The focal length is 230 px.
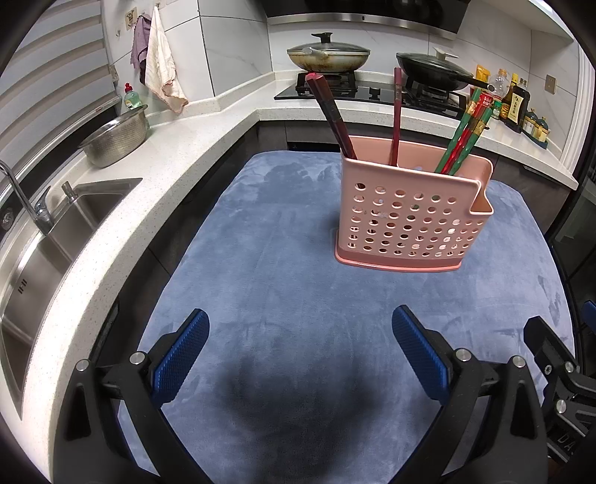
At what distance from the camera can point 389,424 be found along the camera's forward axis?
159 mm

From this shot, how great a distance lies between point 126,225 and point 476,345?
515 millimetres

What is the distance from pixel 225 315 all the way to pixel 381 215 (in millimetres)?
208

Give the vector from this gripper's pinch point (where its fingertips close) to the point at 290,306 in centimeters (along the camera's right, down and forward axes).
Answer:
(-0.9, 4.0, 12.7)

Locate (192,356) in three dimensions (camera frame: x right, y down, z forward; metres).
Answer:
(-0.046, 0.049, 0.082)

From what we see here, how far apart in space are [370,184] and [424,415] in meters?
0.242

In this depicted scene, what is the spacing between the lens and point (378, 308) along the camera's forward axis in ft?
0.803

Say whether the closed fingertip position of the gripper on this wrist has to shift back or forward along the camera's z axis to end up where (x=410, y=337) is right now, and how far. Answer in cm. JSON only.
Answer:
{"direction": "back", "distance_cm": 4.5}

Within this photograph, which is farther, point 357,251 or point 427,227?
point 357,251

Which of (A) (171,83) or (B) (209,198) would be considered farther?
(A) (171,83)

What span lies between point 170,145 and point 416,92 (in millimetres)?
858

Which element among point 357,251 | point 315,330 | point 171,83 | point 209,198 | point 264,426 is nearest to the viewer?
point 264,426

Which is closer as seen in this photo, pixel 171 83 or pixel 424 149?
pixel 424 149

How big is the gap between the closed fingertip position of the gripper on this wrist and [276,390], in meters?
0.134

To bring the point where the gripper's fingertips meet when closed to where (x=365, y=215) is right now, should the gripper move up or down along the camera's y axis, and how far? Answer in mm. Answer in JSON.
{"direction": "up", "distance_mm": 62}

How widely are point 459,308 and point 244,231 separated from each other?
321 millimetres

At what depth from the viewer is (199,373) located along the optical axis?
208 millimetres

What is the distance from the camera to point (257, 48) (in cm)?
74.0

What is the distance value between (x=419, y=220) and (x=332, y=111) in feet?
0.450

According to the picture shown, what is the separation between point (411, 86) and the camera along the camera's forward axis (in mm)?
703

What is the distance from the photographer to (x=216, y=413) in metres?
0.179

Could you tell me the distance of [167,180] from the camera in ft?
1.172

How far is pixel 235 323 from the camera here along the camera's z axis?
248 mm

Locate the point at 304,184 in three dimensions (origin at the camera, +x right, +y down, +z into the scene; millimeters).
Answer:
(11, -102, 403)

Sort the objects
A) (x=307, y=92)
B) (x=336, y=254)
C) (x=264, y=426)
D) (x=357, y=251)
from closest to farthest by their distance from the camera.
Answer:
(x=264, y=426), (x=357, y=251), (x=336, y=254), (x=307, y=92)

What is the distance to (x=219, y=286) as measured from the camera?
0.282m

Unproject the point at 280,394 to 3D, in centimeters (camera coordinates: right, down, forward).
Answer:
(-1.8, 15.4, 19.2)
